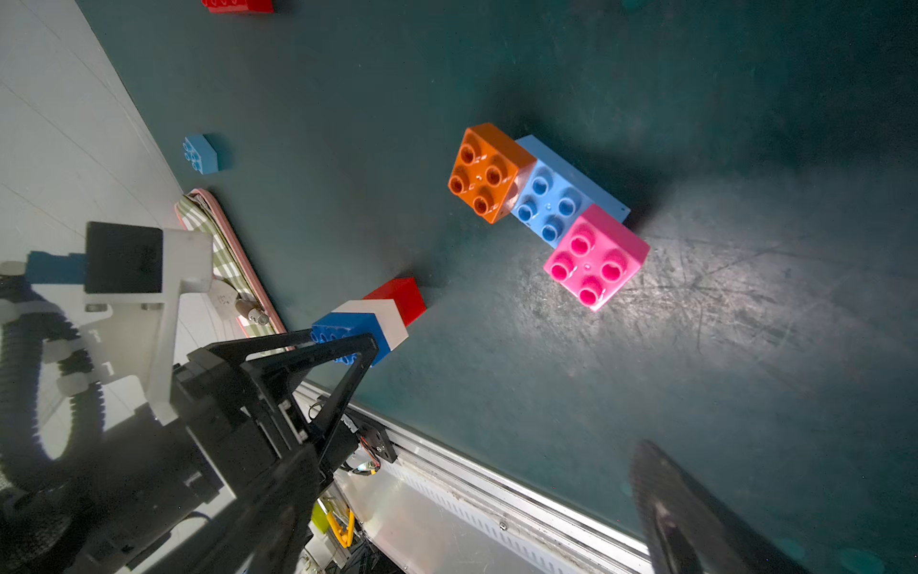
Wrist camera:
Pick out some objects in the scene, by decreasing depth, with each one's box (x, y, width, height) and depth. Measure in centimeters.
red toy block: [363, 278, 63, 49]; 27.8 cm
light blue toy block: [513, 135, 117, 113]; 15.9 cm
orange toy block: [448, 123, 88, 101]; 15.0 cm
pink toy block: [544, 205, 106, 107]; 13.9 cm

